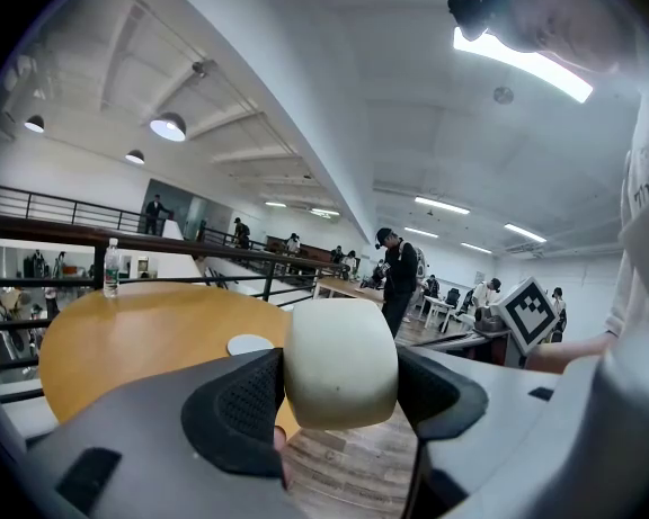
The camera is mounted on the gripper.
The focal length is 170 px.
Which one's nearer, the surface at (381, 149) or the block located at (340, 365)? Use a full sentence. Between the surface at (381, 149) and the block located at (340, 365), the one closer to the camera is the block located at (340, 365).
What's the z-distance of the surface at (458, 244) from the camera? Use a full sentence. The distance between the lens and the surface at (458, 244) is 5.69 m.
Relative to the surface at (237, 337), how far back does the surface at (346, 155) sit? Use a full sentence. The extra depth of the surface at (346, 155) over the surface at (237, 337) is 1.98 m.
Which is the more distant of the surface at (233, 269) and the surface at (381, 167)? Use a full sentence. As for the surface at (233, 269) and the surface at (381, 167), the farther away is the surface at (233, 269).
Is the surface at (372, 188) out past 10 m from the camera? no
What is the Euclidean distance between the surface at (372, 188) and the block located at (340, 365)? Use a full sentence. From the surface at (372, 188) to the block located at (340, 365) it is 5.35 m.
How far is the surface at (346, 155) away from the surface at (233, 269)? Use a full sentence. A straight line from the surface at (346, 155) to the surface at (233, 269) would be 4.84 m long.
